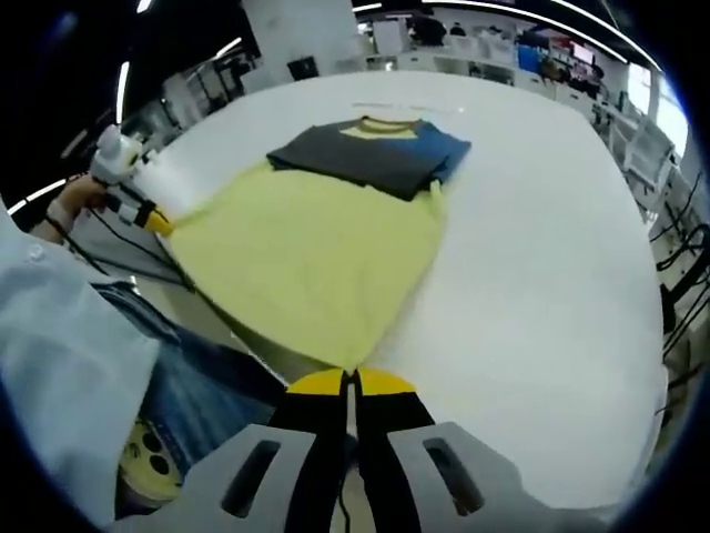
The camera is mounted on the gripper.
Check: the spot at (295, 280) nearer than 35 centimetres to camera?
Yes.

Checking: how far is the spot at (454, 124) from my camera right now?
37.0 centimetres.

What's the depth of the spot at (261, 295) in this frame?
19.6 centimetres.

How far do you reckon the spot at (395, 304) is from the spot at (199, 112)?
611.7 centimetres.

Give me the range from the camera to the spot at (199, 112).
367.9 centimetres.

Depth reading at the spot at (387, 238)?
22.4 centimetres.

